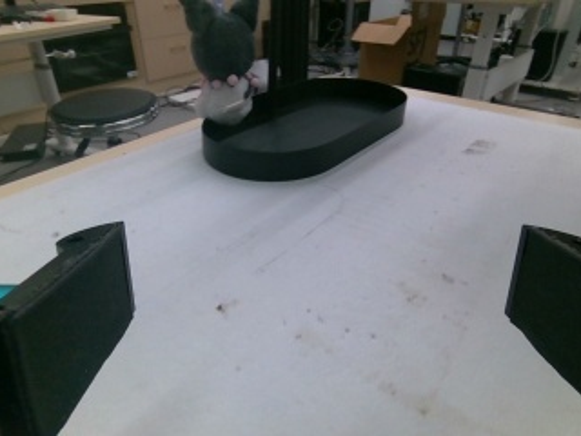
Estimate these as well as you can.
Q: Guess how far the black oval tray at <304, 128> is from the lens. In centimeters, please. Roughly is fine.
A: Close to 48 centimeters.
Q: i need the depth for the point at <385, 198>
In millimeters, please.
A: 344 millimeters or so.
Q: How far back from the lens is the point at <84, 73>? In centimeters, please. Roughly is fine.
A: Roughly 224 centimeters.
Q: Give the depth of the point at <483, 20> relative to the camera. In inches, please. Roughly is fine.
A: I'd estimate 72 inches.
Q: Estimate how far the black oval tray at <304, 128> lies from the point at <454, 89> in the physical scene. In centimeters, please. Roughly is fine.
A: approx 176 centimeters
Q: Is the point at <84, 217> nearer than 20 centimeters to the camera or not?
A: no
